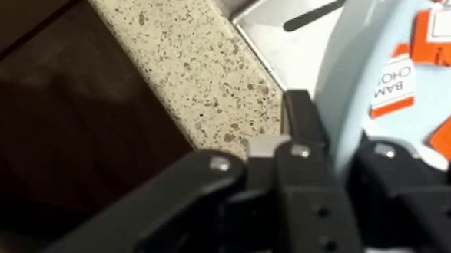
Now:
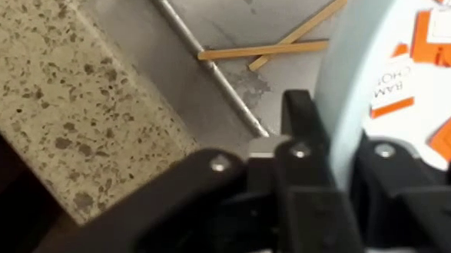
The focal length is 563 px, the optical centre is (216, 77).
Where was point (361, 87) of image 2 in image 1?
moved
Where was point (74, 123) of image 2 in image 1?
[237, 124]
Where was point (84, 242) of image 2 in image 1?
on the gripper
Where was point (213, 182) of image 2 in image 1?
on the gripper
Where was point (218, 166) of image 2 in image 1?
on the gripper
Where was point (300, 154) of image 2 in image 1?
on the gripper
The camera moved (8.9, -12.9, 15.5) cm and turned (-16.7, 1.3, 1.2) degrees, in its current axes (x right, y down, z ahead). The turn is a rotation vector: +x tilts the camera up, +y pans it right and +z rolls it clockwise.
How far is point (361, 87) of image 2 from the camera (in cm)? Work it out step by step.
Same point in image 1: it moved, so can't triangulate
Depth by eye ≈ 13.1 cm
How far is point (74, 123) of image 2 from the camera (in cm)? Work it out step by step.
Same point in image 1: (237, 124)
Lens distortion: small
Corrected for the turn = (237, 124) rotated by (16.7, -1.3, -1.2) degrees = (224, -42)
Disparity in y = -42 − 123 = -165 px
Pixels from centre = -42 − 77 = -119 px
Depth = (focal length × move down − pixels from centre × move ahead) ÷ disparity = (563 × (-12.9) − (-119) × 15.5) ÷ (-165) = (-7262.7 − (-1844.5)) ÷ (-165) = -5418.2 ÷ (-165) = 32.8 cm
